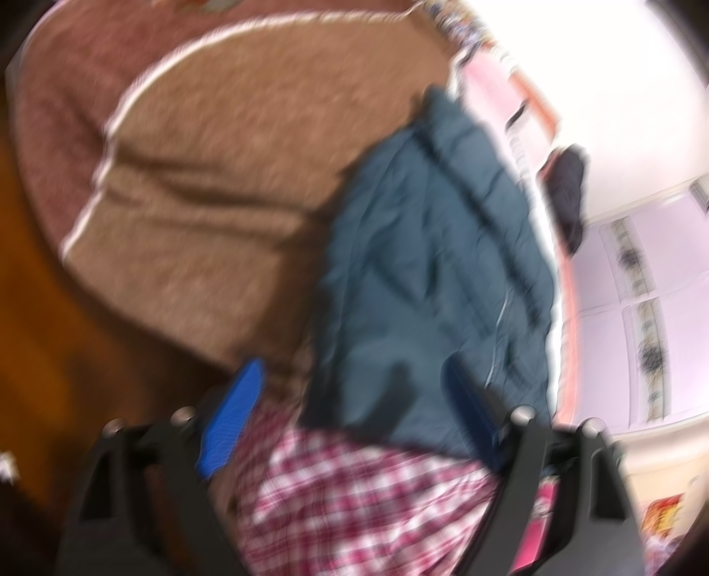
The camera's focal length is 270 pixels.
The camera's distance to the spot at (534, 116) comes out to 95 cm.
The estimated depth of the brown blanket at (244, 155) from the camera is 17 cm.
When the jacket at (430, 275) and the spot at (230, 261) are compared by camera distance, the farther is the jacket at (430, 275).
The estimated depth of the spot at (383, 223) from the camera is 20 cm.
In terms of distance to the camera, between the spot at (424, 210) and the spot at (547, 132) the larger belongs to the spot at (547, 132).
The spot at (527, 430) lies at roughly 6 cm from the camera.
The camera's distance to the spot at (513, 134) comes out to 98 cm.
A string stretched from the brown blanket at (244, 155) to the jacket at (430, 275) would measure 17 cm.
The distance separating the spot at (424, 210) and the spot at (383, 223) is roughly 6 cm.
